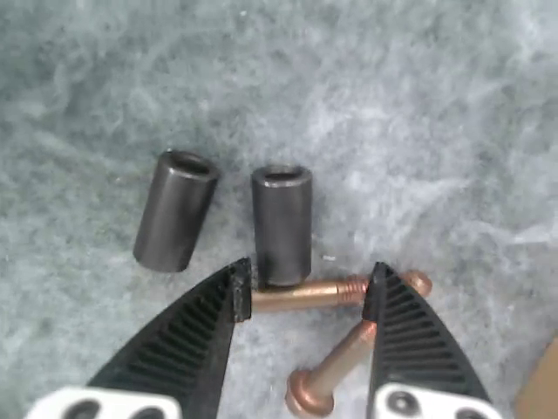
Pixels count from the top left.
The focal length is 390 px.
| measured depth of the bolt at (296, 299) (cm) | 13 |
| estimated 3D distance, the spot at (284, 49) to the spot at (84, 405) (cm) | 10 |
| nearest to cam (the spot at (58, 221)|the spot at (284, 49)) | spot at (284, 49) |
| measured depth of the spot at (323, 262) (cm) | 14 |
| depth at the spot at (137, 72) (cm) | 11 |
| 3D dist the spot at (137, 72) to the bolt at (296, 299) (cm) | 9 |
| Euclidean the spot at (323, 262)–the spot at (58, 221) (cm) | 9 |
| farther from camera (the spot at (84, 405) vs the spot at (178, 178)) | spot at (178, 178) |
